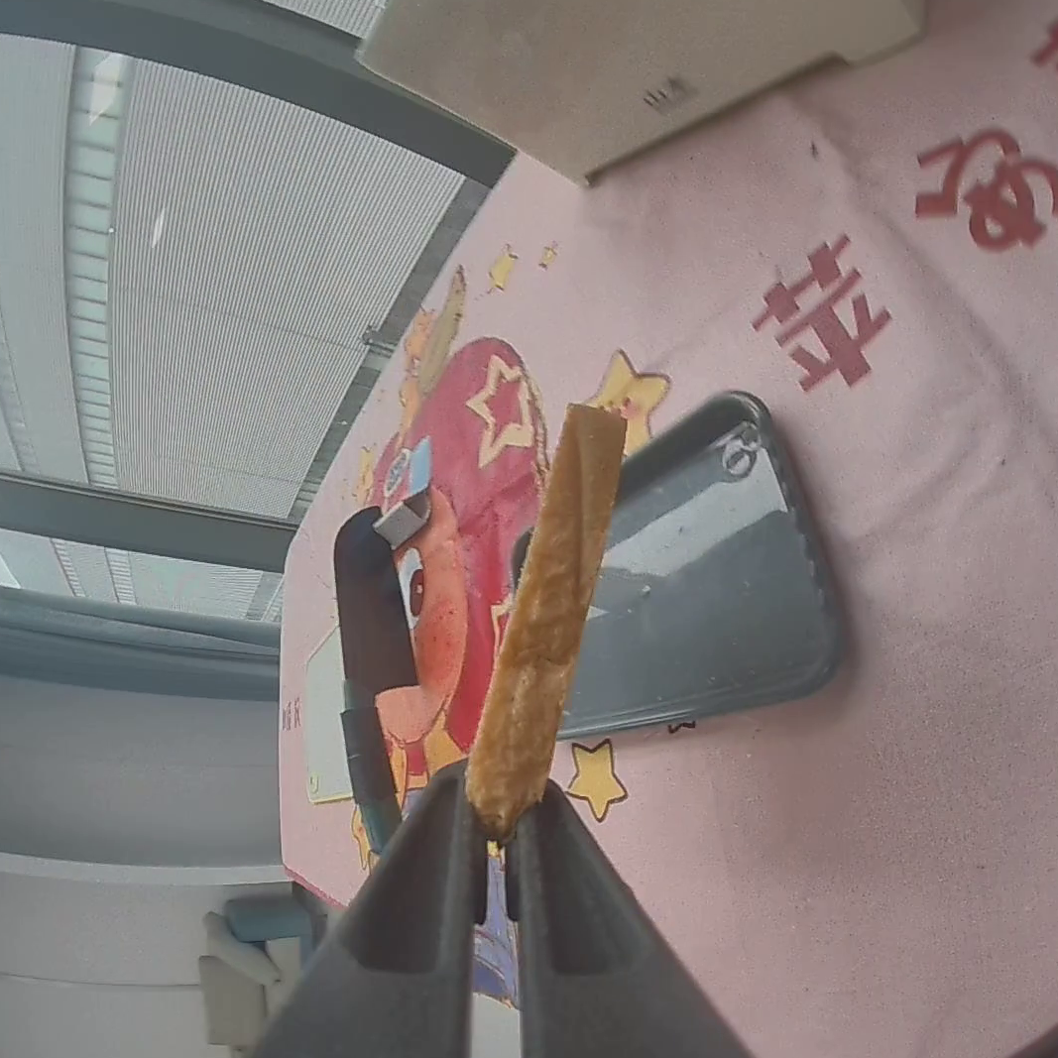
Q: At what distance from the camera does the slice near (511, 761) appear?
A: The camera is 7.6 cm from the slice near (511, 761).
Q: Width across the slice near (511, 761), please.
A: Probably around 1.2 cm.
